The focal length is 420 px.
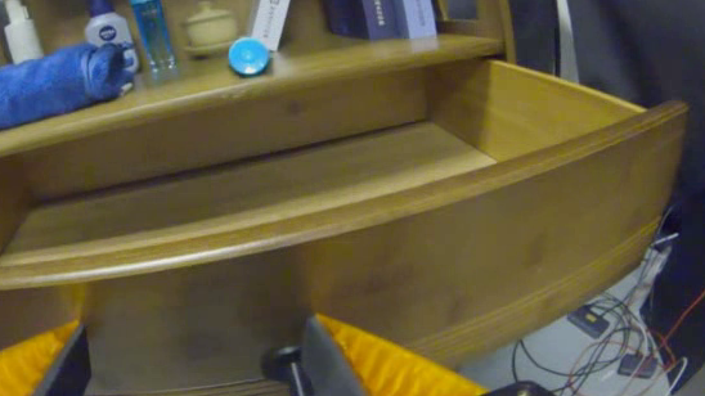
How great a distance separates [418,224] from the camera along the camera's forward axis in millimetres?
143

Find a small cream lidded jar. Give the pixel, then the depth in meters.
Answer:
(210, 26), 0.463 meters

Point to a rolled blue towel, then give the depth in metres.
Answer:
(36, 86), 0.262 metres

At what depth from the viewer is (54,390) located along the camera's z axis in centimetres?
8.2

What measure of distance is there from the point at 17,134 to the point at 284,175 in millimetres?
251

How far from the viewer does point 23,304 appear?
0.348 feet

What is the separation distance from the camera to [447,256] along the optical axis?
6.17 inches

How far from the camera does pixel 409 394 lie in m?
0.10

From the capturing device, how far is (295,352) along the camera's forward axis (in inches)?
5.90

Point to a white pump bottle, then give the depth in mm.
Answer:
(19,28), 361 mm

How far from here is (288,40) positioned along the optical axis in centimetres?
56.9

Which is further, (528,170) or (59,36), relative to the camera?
(59,36)

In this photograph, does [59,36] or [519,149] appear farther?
[59,36]

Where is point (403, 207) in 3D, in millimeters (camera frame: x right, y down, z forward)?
(17, 4, 139)

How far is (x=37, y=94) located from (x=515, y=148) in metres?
0.42

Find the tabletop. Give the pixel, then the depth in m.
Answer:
(341,61), 0.337 m

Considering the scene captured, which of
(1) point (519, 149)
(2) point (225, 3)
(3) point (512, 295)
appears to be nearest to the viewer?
(3) point (512, 295)

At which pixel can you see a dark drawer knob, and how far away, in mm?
[287,370], 147 mm

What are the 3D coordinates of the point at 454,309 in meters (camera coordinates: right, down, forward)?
(0.048, 0.054, 0.176)

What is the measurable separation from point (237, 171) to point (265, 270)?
1.032 feet

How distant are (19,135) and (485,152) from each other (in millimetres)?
424

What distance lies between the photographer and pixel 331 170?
412 millimetres

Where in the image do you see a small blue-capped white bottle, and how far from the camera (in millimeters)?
[106,26], 434 millimeters
